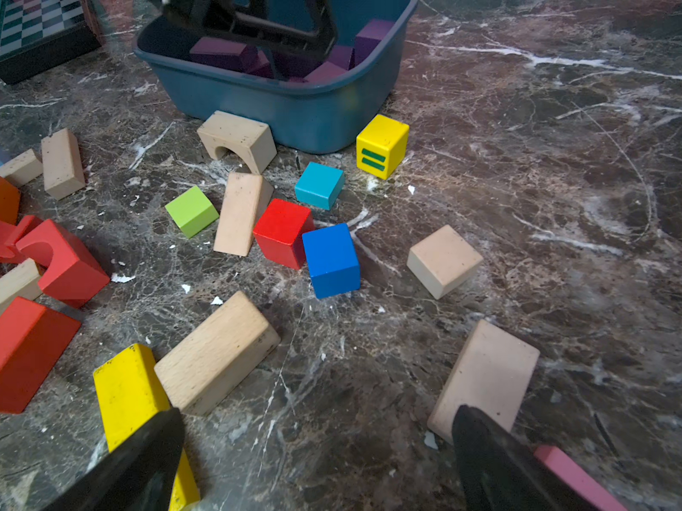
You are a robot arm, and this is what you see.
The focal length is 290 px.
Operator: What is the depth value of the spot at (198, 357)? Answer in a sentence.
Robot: Measured from the camera, the spot at (198, 357) is 14.3 cm away.
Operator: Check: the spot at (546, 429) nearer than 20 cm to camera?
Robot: yes
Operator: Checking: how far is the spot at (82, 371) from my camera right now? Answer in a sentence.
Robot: Seen from the camera, the spot at (82, 371) lies at a depth of 17.2 cm.
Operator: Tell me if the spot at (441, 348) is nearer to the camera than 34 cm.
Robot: yes
